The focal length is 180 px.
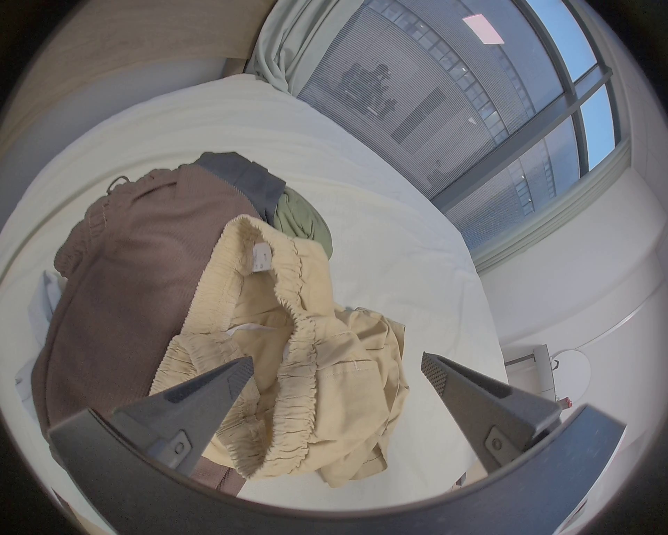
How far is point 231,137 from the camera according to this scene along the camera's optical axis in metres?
0.298

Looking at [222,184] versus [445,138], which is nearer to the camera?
[222,184]

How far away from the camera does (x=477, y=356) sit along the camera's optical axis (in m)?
0.518

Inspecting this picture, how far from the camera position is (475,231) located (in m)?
1.446

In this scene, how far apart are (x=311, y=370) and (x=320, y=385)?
0.011 meters

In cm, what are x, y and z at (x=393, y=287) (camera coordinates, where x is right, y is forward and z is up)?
(13.2, 38.3, -4.1)

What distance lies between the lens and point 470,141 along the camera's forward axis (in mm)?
912

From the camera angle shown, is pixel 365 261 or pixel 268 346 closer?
pixel 268 346

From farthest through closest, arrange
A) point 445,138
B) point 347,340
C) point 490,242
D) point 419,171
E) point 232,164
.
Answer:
1. point 490,242
2. point 419,171
3. point 445,138
4. point 232,164
5. point 347,340

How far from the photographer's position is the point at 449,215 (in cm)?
134.5

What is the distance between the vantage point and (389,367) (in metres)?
0.224

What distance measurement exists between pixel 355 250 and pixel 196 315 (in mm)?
294

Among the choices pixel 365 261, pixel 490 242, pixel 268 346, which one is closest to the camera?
pixel 268 346

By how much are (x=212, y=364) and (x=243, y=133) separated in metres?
0.455

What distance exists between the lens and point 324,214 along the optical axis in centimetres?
35.6

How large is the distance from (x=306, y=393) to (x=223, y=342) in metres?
0.082

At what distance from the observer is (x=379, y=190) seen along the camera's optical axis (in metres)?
0.610

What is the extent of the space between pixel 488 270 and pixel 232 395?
7.705 ft

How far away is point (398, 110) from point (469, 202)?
917 millimetres

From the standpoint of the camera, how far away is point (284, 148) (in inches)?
15.33

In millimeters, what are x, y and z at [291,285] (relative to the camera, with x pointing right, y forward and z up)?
(-32, 135, -13)

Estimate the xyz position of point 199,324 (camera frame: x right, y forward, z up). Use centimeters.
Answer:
(-11.3, 12.7, -4.7)

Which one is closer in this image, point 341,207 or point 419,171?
point 341,207
